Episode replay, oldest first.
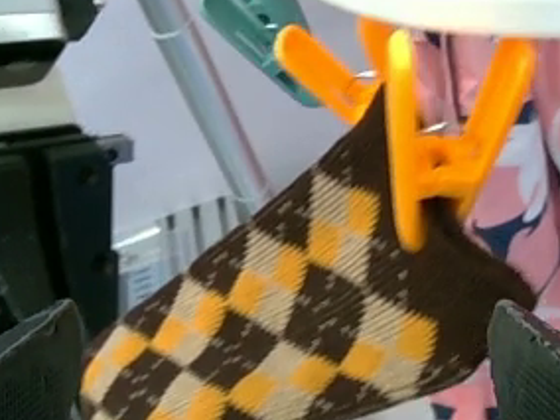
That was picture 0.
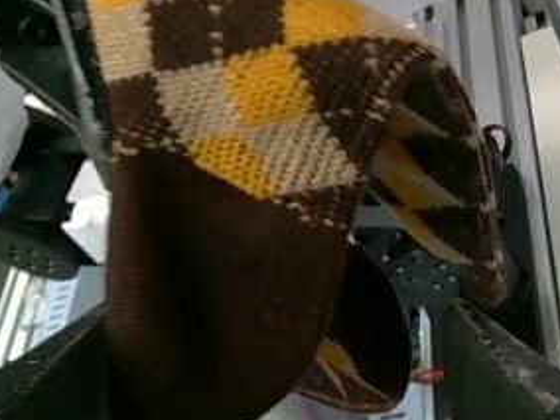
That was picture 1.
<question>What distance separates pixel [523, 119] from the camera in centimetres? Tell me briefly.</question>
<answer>Pixel [523, 119] sits about 55.9cm away.</answer>
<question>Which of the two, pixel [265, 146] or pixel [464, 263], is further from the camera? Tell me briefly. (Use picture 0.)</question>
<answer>Farther: pixel [265, 146]</answer>
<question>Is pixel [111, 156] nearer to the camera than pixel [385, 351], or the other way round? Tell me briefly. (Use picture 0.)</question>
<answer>The closer one is pixel [385, 351].</answer>
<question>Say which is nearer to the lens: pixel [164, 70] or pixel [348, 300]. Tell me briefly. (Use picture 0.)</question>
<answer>Pixel [348, 300] sits closer.</answer>
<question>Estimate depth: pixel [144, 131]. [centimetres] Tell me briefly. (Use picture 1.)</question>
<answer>Approximately 10.5cm.</answer>
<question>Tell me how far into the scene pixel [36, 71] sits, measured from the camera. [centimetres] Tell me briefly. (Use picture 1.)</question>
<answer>The camera is 17.7cm from pixel [36, 71].</answer>
